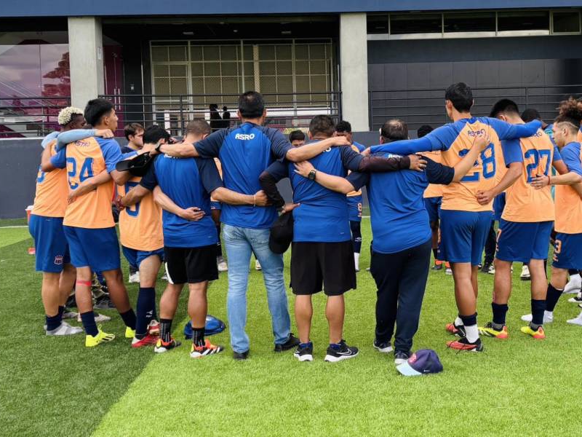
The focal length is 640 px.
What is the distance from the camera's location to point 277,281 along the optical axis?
5.06 metres

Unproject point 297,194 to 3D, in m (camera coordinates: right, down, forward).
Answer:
(0.05, -0.18, 4.78)

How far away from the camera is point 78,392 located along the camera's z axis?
443 cm

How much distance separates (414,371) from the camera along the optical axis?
14.8ft

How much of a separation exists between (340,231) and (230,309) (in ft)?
3.52

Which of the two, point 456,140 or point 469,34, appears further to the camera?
point 469,34

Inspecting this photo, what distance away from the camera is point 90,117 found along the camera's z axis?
550cm

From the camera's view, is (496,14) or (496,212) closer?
(496,212)

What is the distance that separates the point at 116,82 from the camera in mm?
20540

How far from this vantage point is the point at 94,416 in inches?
157

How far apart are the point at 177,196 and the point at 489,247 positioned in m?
4.96

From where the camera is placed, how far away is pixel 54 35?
1951 centimetres

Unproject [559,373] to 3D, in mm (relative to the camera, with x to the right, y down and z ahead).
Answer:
(1892, 1088, 4475)

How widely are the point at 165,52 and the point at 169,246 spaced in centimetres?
1696

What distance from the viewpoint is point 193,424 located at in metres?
3.80

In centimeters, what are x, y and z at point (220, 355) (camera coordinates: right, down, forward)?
(-56, 109, 517)

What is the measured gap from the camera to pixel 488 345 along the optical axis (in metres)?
5.23

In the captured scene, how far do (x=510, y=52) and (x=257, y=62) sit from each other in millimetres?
7949

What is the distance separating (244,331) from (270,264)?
60cm

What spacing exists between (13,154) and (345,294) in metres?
12.8

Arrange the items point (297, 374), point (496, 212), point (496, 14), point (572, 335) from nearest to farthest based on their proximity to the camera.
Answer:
point (297, 374) < point (572, 335) < point (496, 212) < point (496, 14)

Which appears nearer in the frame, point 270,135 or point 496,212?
point 270,135

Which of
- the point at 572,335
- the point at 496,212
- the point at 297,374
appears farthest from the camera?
the point at 496,212
